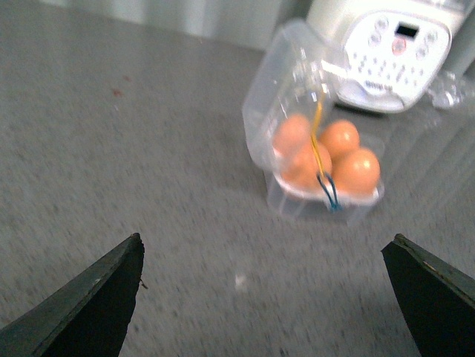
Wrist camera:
Which way, left or right, should you tell someone standing in front of the camera and facing it to turn so the egg at (x=357, y=171) is straight ahead?
Answer:
Left.
If you swept your gaze across the photo from one side edge to the other, which edge, left or right, should you start from to reach the egg at (x=357, y=171) as late as possible?
Answer:
Left.
